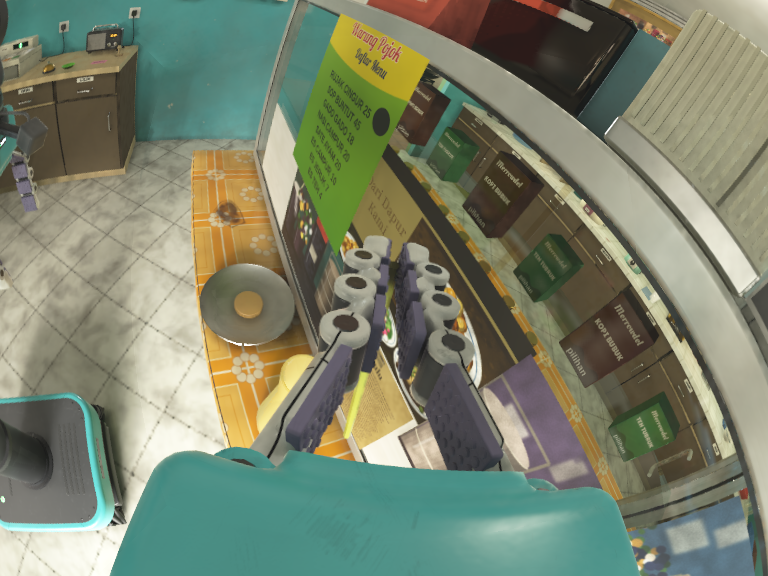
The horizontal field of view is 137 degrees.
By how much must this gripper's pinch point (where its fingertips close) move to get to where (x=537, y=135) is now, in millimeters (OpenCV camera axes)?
(104, -101, 41)

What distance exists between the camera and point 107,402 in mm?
901

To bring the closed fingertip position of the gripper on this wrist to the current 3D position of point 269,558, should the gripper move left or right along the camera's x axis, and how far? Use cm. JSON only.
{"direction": "left", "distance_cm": 1.8}

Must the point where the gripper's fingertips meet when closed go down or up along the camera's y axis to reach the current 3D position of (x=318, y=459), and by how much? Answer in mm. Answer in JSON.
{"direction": "down", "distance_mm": 33}

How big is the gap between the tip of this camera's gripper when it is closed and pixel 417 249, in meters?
0.017

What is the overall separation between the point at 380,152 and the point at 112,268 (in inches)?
64.61

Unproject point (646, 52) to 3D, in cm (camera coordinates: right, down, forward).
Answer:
(27.3, -24.5, 18.9)

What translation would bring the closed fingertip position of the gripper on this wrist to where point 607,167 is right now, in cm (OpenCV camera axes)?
(13.2, -6.8, 0.5)

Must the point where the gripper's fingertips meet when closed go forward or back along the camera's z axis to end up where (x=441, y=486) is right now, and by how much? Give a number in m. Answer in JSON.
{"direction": "back", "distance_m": 0.105}

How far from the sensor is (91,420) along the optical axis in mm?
682

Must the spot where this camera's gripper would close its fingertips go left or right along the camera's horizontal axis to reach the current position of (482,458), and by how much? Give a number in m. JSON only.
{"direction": "right", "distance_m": 0.019}

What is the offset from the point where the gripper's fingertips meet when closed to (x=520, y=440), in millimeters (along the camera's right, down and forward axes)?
(108, 131, 79)

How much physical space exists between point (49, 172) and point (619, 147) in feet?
8.544

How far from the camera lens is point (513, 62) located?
0.316m

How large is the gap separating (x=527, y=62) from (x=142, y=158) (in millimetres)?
2508

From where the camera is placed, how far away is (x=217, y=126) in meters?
2.117

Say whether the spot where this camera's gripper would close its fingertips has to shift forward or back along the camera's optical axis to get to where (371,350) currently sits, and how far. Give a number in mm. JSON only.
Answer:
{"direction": "back", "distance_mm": 47}

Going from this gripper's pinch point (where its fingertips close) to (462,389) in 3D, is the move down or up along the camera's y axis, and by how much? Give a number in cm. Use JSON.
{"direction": "down", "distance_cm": 3.2}

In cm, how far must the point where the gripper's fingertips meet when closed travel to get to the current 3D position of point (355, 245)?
28.0

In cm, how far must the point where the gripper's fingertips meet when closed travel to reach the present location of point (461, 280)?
13.9
